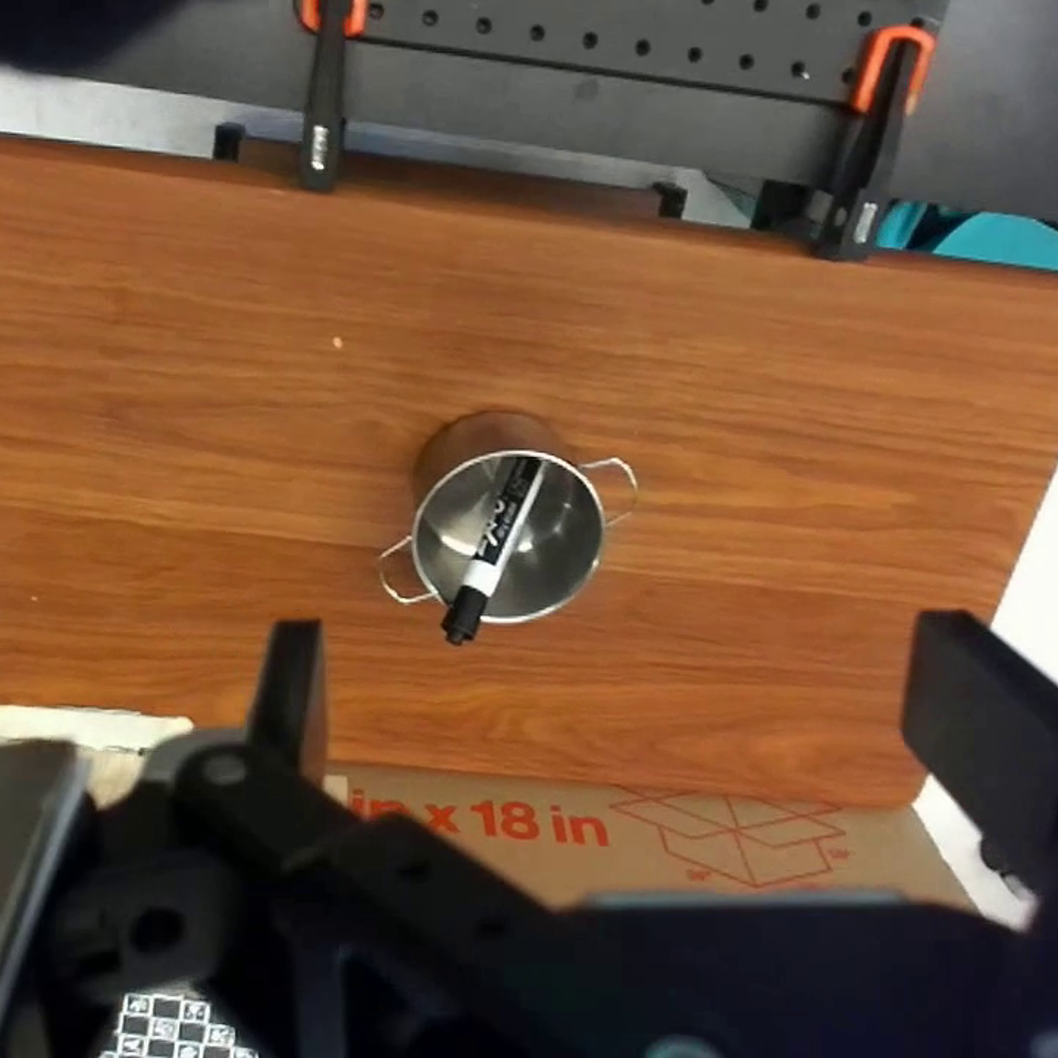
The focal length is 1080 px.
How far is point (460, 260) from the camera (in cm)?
54.3
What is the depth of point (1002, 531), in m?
0.616
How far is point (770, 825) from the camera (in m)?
0.665
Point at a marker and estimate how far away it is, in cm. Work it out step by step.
Position in the image: (515, 501)
Opposite edges: (453, 644), (534, 457)
Size in the image = √((534 − 453)² + (644 − 457)²) = 204 px
Actual size ≈ 10.8 cm
Depth = focal length × actual size ÷ size in the image = 1080 × 10.8 ÷ 204 = 57.2 cm
